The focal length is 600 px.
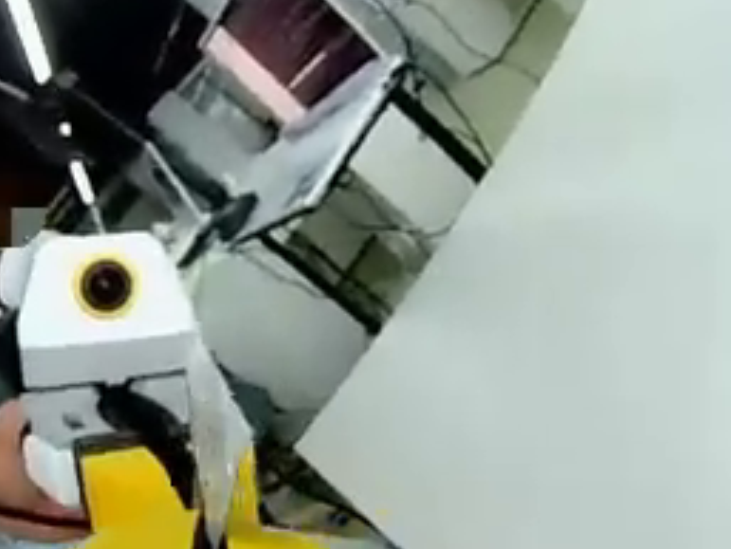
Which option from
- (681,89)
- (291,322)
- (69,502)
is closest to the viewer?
(69,502)

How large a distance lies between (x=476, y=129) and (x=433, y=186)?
1.11m

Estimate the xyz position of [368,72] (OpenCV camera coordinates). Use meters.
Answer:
(0.012, -0.270, 0.782)

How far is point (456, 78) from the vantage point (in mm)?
3870

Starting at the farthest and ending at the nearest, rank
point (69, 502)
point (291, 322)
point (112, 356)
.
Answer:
point (291, 322), point (112, 356), point (69, 502)

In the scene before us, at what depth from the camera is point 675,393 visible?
262 mm

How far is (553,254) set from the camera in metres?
0.44

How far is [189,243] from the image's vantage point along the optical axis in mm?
1441

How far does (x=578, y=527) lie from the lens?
255mm

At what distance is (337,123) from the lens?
80.9 centimetres

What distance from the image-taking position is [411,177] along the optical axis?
6.899 feet

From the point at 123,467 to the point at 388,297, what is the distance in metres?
2.19

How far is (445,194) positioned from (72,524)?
6.525 ft

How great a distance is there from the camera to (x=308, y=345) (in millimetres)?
1915

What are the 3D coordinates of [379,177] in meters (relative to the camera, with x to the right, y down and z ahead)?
(0.054, -0.329, 2.058)

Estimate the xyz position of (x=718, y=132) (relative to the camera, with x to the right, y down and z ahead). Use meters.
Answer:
(0.244, -0.088, 0.348)

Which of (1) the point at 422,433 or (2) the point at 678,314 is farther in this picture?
(1) the point at 422,433

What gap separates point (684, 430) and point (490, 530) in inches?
4.52

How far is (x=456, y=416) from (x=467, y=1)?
349.5 centimetres

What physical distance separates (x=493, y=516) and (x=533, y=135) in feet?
1.37

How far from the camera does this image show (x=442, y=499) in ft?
1.14

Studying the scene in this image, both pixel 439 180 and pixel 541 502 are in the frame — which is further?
pixel 439 180
